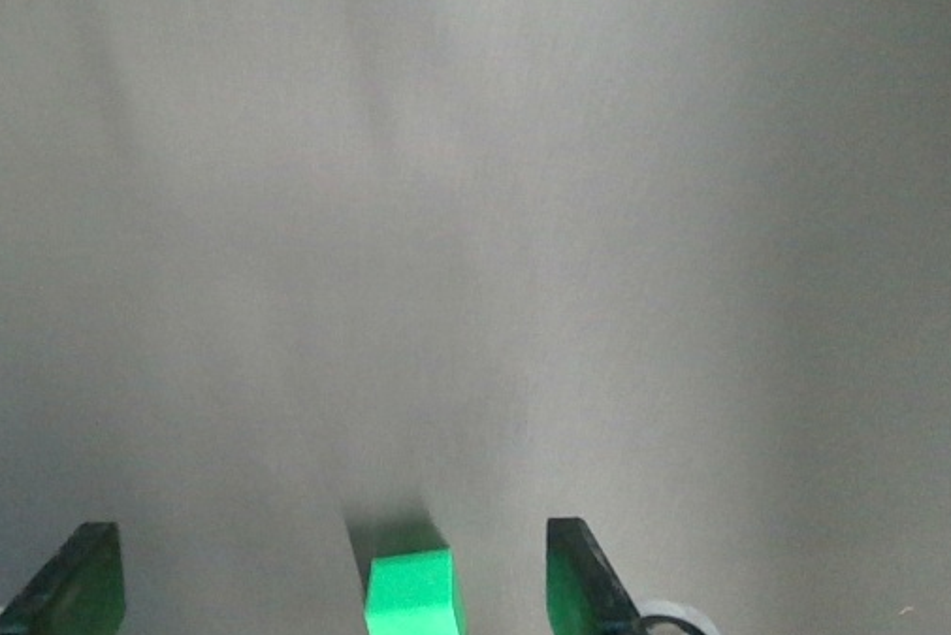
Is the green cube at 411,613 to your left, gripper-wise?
No.
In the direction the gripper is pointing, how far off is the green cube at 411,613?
101 mm.
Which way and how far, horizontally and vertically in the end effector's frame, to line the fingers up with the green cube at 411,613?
Right 21 mm, down 66 mm.
